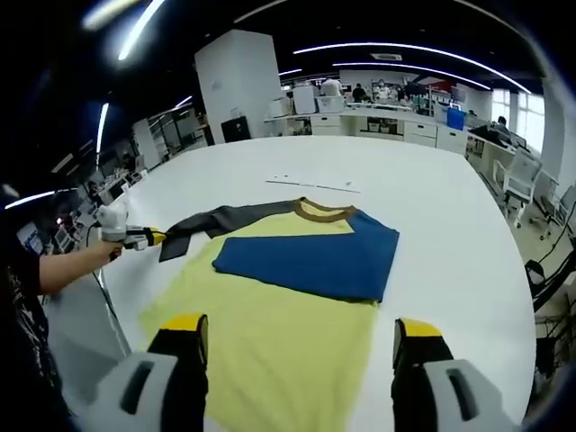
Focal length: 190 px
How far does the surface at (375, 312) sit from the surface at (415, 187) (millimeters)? 390mm
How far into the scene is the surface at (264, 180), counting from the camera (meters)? 0.594m
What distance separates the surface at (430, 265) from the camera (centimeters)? 25.3cm
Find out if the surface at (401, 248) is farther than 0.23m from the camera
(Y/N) Y
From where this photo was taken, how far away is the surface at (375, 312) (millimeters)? 214mm
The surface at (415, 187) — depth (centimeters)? 44.0cm
